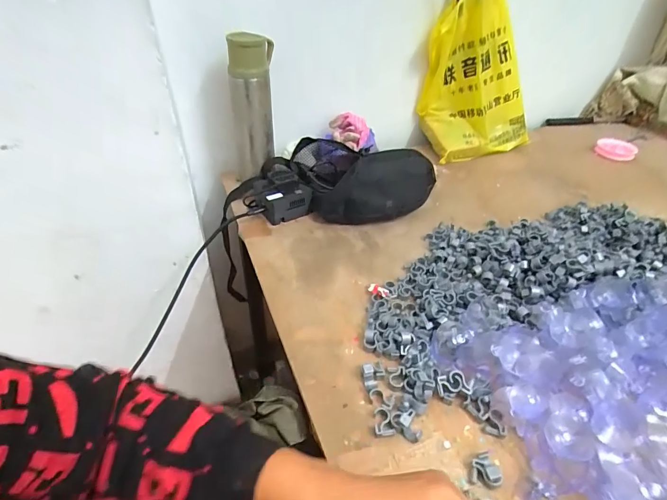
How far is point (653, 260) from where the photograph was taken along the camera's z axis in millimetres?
540

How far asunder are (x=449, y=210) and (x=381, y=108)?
0.541 metres

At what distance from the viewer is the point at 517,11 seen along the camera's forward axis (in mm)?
1032

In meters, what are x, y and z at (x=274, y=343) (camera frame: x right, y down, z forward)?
(-0.173, 0.276, 1.099)

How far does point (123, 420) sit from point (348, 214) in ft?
1.370

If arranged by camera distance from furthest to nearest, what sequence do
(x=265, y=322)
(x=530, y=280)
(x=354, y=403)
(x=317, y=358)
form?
(x=265, y=322), (x=530, y=280), (x=317, y=358), (x=354, y=403)

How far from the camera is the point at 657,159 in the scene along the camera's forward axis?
0.866 meters

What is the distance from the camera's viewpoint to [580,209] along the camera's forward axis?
66.0 cm

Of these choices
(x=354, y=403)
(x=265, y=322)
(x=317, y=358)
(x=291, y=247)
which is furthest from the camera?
(x=265, y=322)

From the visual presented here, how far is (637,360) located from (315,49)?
59.1cm

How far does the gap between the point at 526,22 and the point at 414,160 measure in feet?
2.477

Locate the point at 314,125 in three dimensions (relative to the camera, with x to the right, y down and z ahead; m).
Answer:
(-0.053, -0.347, 1.040)

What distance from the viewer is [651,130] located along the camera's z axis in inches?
39.55

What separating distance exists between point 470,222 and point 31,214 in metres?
0.681

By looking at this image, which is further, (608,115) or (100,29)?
(608,115)

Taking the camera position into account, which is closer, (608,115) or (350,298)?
(350,298)

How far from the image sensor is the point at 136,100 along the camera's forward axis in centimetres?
46.5

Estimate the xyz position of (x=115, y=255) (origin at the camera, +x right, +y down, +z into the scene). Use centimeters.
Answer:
(-36.1, 1.0, 62.1)

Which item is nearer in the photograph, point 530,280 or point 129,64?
point 129,64

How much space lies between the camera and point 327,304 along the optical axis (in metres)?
0.483

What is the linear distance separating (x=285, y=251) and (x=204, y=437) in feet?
1.016

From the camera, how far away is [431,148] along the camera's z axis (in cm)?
82.2

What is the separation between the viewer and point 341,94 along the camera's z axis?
0.891m
